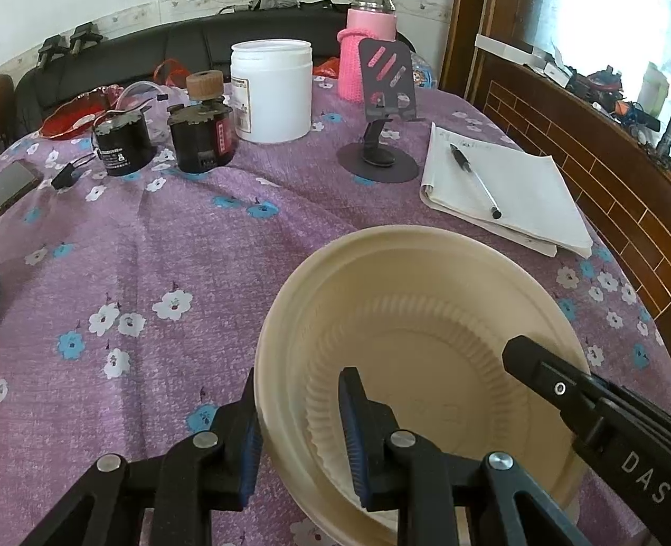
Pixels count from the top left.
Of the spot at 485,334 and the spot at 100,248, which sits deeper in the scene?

The spot at 100,248 is further.

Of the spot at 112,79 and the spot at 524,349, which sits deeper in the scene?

The spot at 112,79 is further.

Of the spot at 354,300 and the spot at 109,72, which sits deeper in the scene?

The spot at 109,72 is further.

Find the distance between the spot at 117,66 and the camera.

I'd estimate 90.1 centimetres.

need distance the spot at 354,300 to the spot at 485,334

The distance is about 7.5 centimetres.

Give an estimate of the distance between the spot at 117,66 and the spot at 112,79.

Estimated: 5.9 centimetres.

